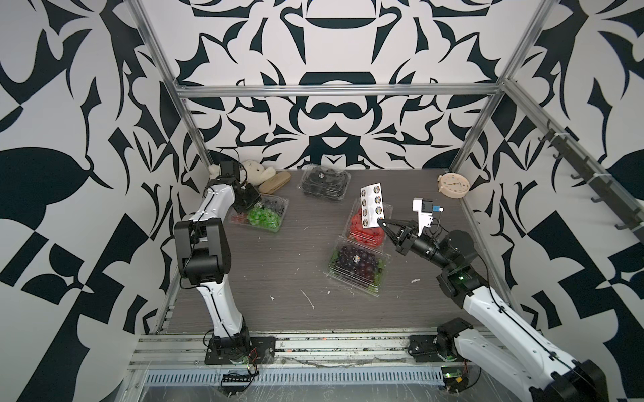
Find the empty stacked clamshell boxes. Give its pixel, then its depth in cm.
(318, 179), 109.0 cm
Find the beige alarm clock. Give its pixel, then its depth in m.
(451, 185), 1.139 m
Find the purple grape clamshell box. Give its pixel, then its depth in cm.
(364, 268), 84.2 cm
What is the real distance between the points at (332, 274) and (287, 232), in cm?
27.4
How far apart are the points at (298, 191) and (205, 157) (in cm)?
46.9
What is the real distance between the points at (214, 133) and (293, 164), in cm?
37.3
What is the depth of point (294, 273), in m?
0.909
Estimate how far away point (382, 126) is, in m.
1.094
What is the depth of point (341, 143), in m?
1.161
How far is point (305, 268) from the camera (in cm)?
91.7
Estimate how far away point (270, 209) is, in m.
0.978
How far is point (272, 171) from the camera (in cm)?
114.7
